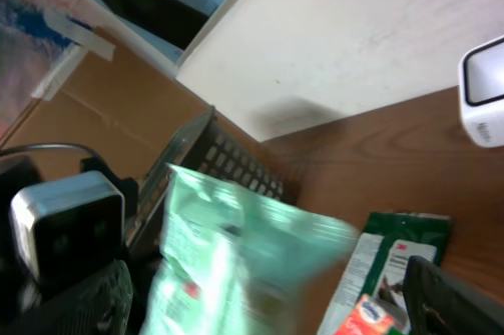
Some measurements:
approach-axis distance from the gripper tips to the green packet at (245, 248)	0.020 m
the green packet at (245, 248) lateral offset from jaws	left by 0.005 m
